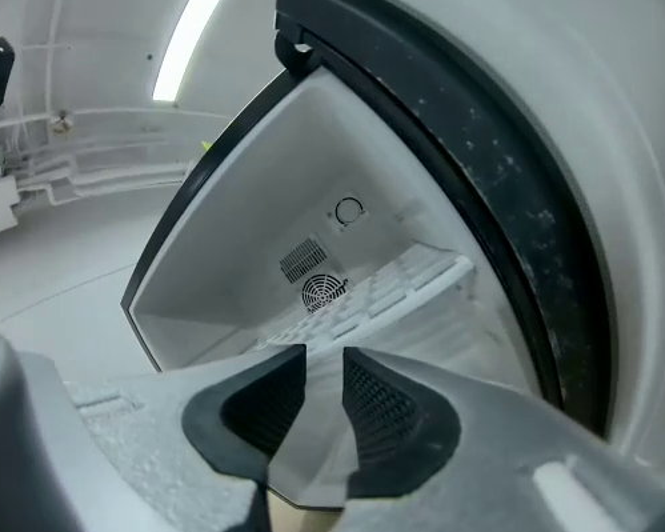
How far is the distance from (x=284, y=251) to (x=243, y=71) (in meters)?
3.011

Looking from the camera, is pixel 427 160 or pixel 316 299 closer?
pixel 427 160

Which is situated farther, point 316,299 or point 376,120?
point 316,299

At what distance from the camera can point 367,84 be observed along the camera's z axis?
0.301 ft

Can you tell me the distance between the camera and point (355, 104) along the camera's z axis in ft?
0.338

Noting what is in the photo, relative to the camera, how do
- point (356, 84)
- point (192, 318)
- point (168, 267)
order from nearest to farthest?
point (356, 84) → point (168, 267) → point (192, 318)

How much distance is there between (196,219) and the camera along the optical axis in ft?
0.520

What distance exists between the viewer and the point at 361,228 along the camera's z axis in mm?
314

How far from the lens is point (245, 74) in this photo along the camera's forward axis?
1.834 m

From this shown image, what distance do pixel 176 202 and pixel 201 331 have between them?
24.3cm

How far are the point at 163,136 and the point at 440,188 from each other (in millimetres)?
3061

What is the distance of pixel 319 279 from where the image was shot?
13.65 inches

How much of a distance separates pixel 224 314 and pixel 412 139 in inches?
15.88

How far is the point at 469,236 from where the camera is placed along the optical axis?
0.105 meters

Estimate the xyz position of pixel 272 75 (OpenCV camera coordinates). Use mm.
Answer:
(-856, -2685, 2085)

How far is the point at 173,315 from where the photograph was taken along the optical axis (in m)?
0.272

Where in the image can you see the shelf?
(411, 279)

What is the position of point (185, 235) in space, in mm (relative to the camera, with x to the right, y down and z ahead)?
(-141, -28, 167)
